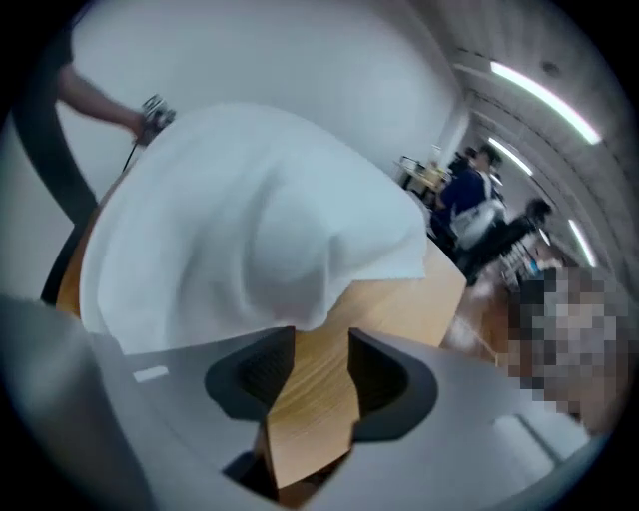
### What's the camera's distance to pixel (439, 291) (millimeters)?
It's 253mm away.

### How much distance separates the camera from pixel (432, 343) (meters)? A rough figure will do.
0.18m.

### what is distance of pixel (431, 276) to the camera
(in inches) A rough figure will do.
Looks like 11in.

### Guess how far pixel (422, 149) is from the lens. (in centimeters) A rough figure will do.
About 232cm.

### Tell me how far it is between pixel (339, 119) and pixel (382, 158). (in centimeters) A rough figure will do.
Looks like 110cm.

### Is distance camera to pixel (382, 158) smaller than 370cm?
Yes.

